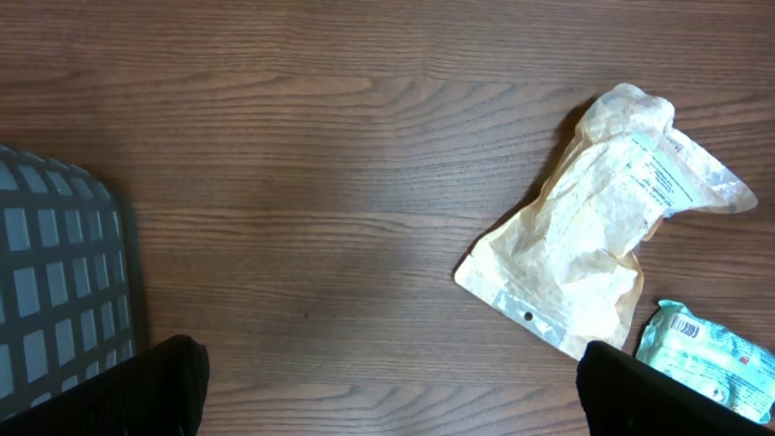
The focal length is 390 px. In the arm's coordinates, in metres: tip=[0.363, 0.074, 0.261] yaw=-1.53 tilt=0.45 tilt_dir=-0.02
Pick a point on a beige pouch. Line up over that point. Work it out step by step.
Beige pouch: at (550, 268)
Going straight down, the gripper lands at: (379, 253)
Gap right in the image ≈ 0.144 m
Gap up in the image ≈ -0.008 m
Image right, in the arm's axes = (cos(yaw), sin(yaw)) = (cos(-1.53), sin(-1.53)) = (0.041, -0.999)
Image up, in the arm's axes = (-sin(yaw), cos(yaw)) = (0.999, 0.041)
Move = gap right × image right + gap up × image up = 0.144 × (0.041, -0.999) + (-0.008) × (0.999, 0.041) = (-0.002, -0.144) m
Target = tip + move = (0.363, 0.074) + (-0.002, -0.144) = (0.361, -0.070) m
Length of the move = √((-0.002)² + (-0.144)²) = 0.144 m
Lined up already (within 0.02 m)? 0.144 ≥ 0.02, so no
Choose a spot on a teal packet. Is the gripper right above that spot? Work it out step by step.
Teal packet: at (690, 349)
Going straight down, the gripper lands at: (379, 253)
Gap right in the image ≈ 0.279 m
Gap up in the image ≈ -0.082 m
Image right, in the arm's axes = (cos(yaw), sin(yaw)) = (cos(-1.53), sin(-1.53)) = (0.041, -0.999)
Image up, in the arm's axes = (-sin(yaw), cos(yaw)) = (0.999, 0.041)
Move = gap right × image right + gap up × image up = 0.279 × (0.041, -0.999) + (-0.082) × (0.999, 0.041) = (-0.070, -0.282) m
Target = tip + move = (0.363, 0.074) + (-0.070, -0.282) = (0.293, -0.208) m
Length of the move = √((-0.070)² + (-0.282)²) = 0.291 m
Lined up (within 0.02 m)? 0.291 ≥ 0.02, so no
